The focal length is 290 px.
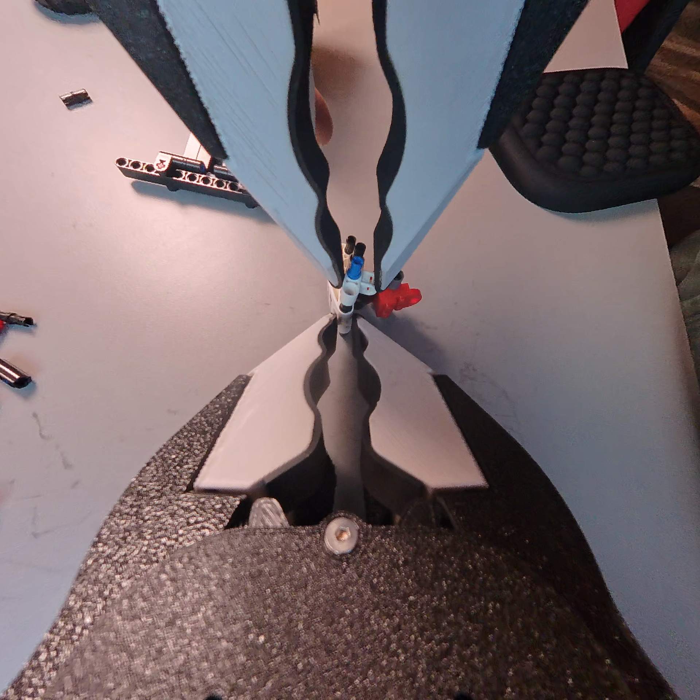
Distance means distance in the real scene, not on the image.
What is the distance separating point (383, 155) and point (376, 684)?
0.11m

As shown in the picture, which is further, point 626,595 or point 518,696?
point 626,595

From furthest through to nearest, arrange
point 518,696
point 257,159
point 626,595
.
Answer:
1. point 626,595
2. point 257,159
3. point 518,696

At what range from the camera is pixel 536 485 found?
6.5 cm

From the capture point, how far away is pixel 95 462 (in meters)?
0.13

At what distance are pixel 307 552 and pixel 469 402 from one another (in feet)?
0.19

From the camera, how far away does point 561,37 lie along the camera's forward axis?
0.05 m

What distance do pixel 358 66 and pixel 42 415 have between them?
0.32m

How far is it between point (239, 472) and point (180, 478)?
0.01 meters

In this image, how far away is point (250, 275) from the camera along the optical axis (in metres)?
0.17

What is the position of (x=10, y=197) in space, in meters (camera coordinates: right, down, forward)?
(-0.193, -0.087, 0.167)

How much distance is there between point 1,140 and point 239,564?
0.927 ft

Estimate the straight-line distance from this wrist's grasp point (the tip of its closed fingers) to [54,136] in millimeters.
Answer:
221

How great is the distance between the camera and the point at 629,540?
0.15 m

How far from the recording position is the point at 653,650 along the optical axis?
0.14 m

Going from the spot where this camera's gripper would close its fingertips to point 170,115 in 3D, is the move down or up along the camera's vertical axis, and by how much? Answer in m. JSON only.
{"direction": "up", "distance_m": 0.146}

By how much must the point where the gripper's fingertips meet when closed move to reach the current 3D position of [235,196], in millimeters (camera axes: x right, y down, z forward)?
(-69, -78, 25)

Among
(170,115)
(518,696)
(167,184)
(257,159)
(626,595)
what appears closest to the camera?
(518,696)

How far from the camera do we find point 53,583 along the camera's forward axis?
117 millimetres

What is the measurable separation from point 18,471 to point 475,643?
183 mm

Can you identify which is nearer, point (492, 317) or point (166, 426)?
point (166, 426)

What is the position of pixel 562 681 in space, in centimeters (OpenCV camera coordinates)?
(2.7, 4.3, 3.8)

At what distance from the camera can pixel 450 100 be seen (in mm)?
63

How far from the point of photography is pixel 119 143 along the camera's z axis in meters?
0.19

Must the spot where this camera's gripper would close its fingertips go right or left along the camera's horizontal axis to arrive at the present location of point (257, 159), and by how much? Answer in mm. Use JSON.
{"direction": "left", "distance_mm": 24}

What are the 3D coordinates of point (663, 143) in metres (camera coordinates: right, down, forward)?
(0.240, -0.158, 0.225)

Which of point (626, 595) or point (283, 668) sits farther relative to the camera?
point (626, 595)
